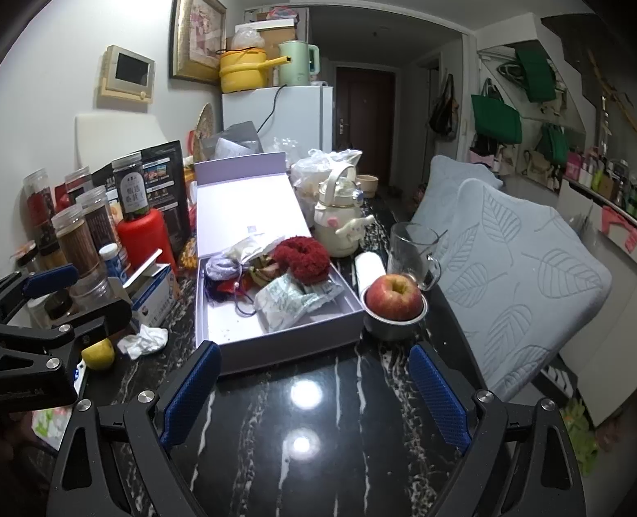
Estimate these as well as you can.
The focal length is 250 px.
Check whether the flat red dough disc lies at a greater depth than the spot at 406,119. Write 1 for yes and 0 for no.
I don't see the flat red dough disc anywhere in the frame.
